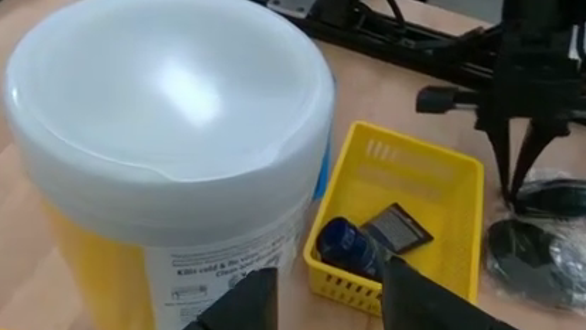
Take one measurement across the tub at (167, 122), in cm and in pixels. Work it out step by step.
Real span ~ 10.1 cm
Edge pixels: (45, 209), (332, 81)
Apparent span = sqrt((332 - 45)**2 + (209 - 81)**2) = 314 px
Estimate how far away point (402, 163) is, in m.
0.391
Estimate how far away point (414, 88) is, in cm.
52.6
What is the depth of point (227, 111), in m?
0.136
